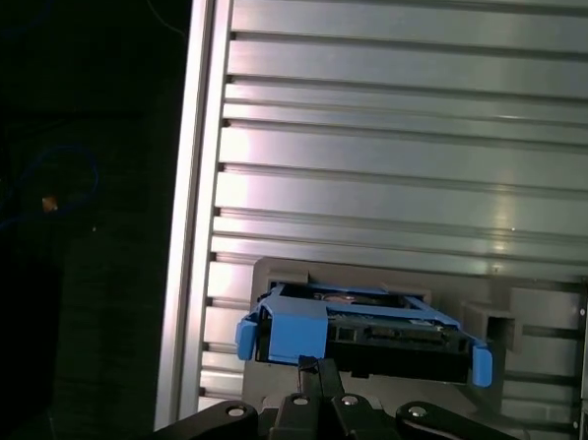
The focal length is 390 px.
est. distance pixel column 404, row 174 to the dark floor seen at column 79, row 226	113.0 cm
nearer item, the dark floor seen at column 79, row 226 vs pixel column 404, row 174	pixel column 404, row 174
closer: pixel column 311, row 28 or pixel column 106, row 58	pixel column 311, row 28
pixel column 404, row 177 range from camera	33.7 cm
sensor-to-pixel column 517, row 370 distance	32.7 cm
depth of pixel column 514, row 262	33.0 cm
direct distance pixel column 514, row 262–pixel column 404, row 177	11.9 cm
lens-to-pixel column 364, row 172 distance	33.9 cm
